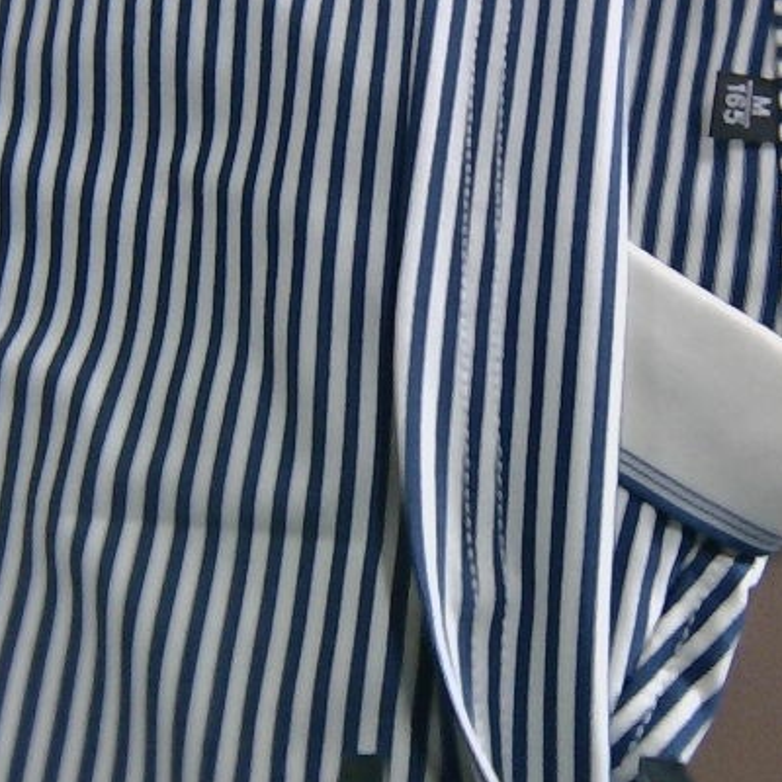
Estimate the camera's range to the black size tag at (747,102). Use centimeters.
18.7 cm
Would you mind estimating how wide the black size tag at (747,102) is (centimeters)?
1.3 cm
